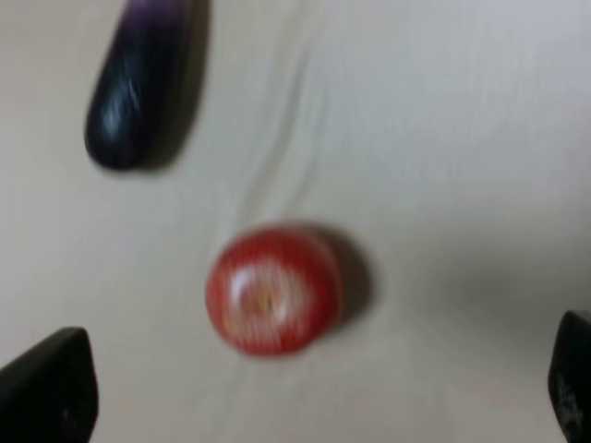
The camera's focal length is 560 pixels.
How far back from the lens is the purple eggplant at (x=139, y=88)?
About 31.1 centimetres.

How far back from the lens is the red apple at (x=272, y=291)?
About 27.4 centimetres.

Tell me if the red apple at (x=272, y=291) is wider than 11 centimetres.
Nope.

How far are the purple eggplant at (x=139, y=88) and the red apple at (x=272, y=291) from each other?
About 13.6 centimetres, straight-line.

